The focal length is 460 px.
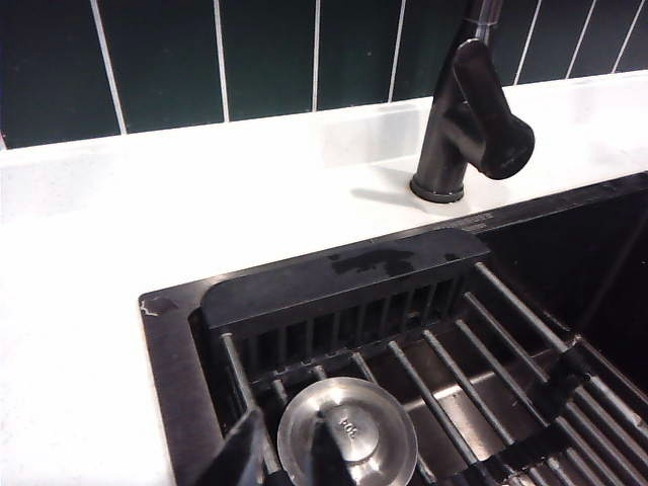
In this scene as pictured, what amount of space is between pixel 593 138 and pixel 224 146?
1.398ft

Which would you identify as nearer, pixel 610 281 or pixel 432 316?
pixel 432 316

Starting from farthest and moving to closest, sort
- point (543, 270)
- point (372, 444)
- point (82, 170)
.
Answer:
point (543, 270) > point (82, 170) > point (372, 444)

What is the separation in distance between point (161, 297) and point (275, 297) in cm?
7.1

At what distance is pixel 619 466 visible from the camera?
0.262m

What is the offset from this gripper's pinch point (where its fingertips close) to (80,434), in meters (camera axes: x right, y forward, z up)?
(-0.110, 0.123, -0.052)

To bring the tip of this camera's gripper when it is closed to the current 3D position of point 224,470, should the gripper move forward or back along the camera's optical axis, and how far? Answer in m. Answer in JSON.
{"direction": "back", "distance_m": 0.018}

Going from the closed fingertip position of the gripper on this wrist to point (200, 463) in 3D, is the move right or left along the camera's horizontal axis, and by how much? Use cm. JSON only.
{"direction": "left", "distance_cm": 5.0}

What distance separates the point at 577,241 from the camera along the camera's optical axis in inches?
17.16

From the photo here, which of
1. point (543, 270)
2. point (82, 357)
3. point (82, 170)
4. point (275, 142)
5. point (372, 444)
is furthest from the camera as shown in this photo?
point (543, 270)

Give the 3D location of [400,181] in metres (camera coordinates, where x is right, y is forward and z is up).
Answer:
(0.063, 0.423, 0.058)

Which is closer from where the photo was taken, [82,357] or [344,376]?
[82,357]

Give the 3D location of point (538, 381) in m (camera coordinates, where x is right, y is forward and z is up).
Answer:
(0.137, 0.309, -0.092)

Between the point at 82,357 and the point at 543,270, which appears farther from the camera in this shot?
the point at 543,270

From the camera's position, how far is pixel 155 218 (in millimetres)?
356

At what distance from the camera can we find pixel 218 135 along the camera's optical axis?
364 millimetres

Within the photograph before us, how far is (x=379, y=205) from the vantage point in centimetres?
39.3

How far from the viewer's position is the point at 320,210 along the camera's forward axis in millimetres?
381

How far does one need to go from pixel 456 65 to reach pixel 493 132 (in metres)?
0.058

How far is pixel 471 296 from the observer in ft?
1.183

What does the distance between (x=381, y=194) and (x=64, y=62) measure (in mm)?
252

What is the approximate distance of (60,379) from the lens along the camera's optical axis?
24.1 cm

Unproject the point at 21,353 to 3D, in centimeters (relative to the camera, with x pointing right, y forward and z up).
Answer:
(-17.0, 25.2, -6.0)

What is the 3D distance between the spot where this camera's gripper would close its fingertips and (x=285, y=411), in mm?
212

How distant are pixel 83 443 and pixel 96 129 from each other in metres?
0.218

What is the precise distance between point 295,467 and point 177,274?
0.143 m

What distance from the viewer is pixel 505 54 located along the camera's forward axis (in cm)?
46.5
